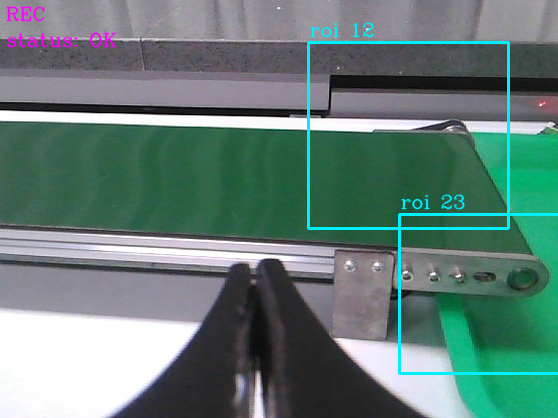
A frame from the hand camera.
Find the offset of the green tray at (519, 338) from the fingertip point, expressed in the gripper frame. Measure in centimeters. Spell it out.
Sixteen centimetres right, fourteen centimetres down, fifteen centimetres forward
